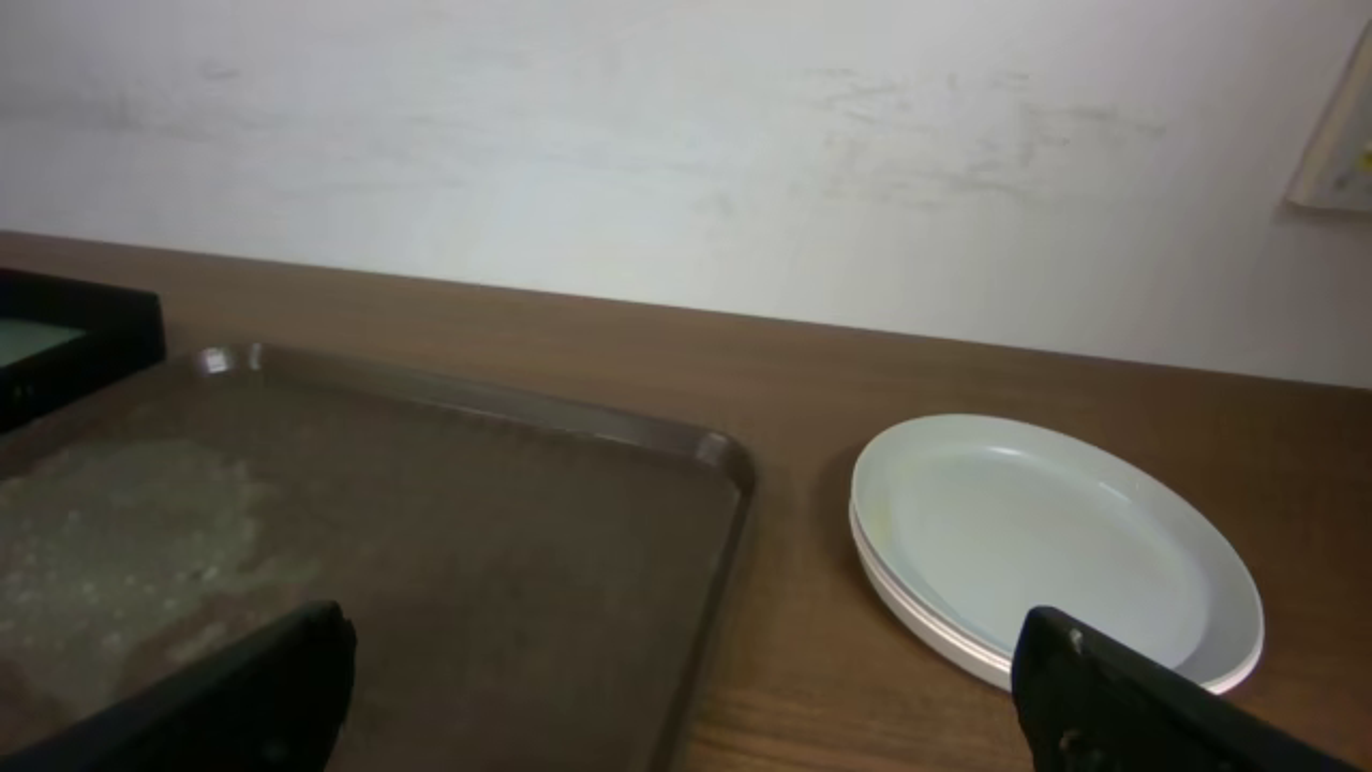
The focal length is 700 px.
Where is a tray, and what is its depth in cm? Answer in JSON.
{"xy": [511, 522], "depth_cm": 36.5}
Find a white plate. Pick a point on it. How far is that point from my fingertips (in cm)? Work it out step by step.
Where the fingertips would meet: at (678, 639), depth ≈ 9.5 cm
White plate: at (1012, 524), depth ≈ 37.6 cm
Ahead = object depth − fingertip depth = 37.6 − 9.5 = 28.1 cm
Right of the fingertips ≈ 18.1 cm
Down from the fingertips ≈ 4.2 cm
Straight-line distance = √(ahead² + right² + down²) = √(28.1² + 18.1² + 4.2²) = 33.7 cm
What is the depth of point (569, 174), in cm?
59.5
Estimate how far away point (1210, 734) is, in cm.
6.1
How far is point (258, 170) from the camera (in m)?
0.65
